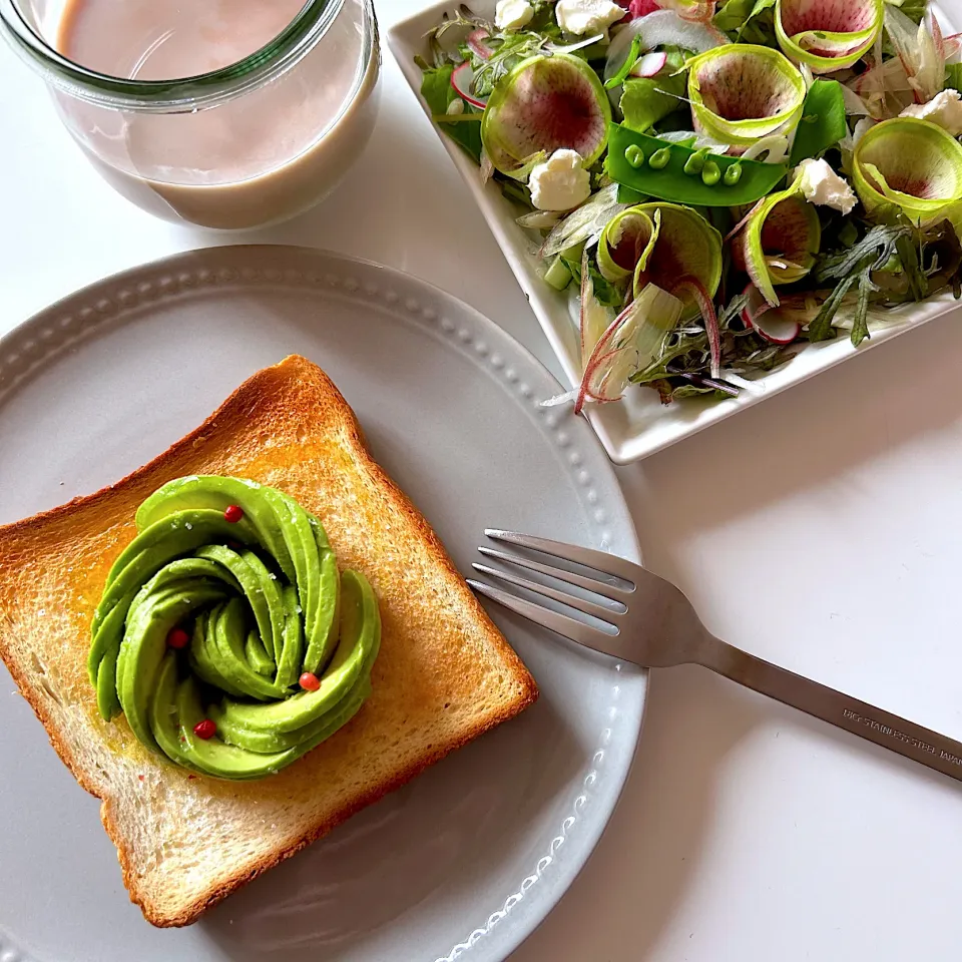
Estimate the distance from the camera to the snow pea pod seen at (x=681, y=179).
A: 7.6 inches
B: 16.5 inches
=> B: 16.5 inches
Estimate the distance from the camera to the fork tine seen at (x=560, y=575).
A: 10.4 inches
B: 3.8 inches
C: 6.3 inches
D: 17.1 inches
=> D: 17.1 inches
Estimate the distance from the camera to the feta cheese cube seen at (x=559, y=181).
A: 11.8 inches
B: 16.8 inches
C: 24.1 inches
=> B: 16.8 inches
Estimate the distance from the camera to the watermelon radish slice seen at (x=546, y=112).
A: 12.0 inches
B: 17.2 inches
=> B: 17.2 inches
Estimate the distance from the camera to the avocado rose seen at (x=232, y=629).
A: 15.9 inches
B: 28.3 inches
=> A: 15.9 inches
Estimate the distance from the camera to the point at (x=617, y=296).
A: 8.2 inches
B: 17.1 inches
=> B: 17.1 inches
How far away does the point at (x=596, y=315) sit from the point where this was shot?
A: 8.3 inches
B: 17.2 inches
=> B: 17.2 inches
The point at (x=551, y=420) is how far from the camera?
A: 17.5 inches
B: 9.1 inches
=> A: 17.5 inches
